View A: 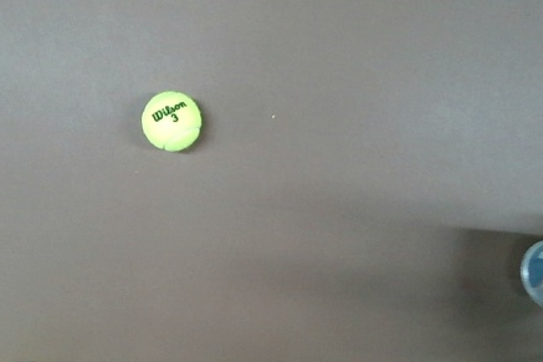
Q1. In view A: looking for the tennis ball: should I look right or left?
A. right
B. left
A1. B. left

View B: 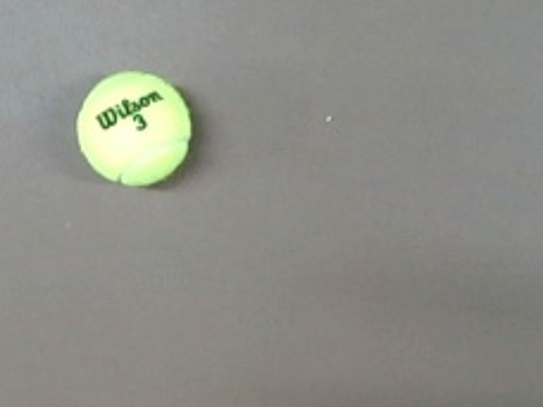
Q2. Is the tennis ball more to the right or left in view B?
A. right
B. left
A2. B. left

